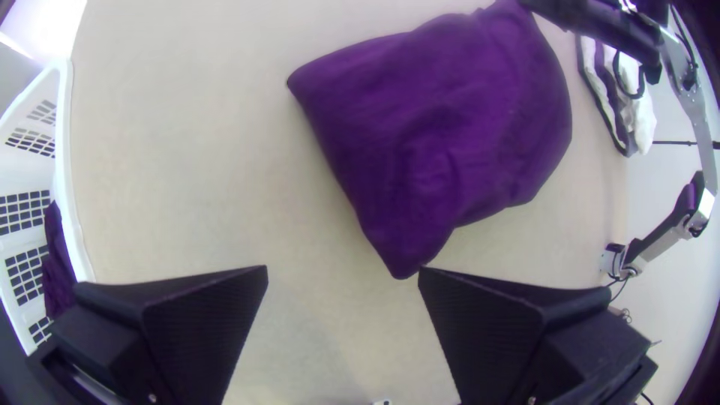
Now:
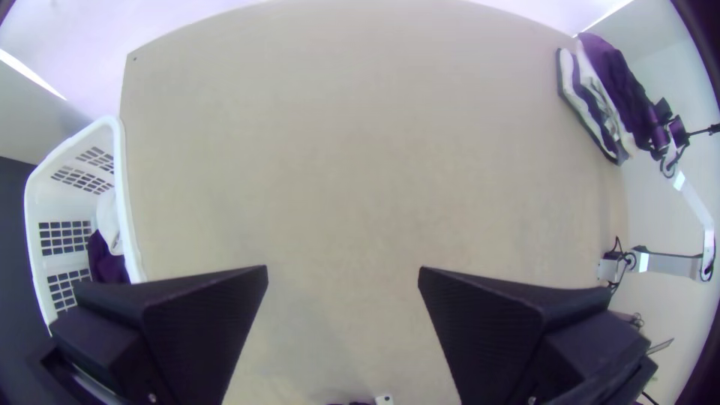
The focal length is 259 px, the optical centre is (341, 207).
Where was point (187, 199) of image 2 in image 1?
[134, 154]
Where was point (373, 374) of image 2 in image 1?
[370, 379]
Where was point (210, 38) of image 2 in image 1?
out of view
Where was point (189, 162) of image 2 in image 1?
[139, 105]
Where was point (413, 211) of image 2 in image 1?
hidden
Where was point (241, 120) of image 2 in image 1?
[210, 48]
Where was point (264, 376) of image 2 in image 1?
[238, 383]
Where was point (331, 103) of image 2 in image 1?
[334, 32]
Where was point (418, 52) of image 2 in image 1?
out of view
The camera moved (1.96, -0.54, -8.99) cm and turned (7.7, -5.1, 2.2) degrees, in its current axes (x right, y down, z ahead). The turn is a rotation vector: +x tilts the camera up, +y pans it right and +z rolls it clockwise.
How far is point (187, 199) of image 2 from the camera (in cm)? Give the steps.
In image 1: (134, 154)
Lens distortion: too large to triangulate
Estimated depth ≈ 29.5 cm
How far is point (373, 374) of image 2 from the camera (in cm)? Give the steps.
In image 1: (370, 379)
Lens distortion: too large to triangulate
Estimated depth ≈ 31.2 cm
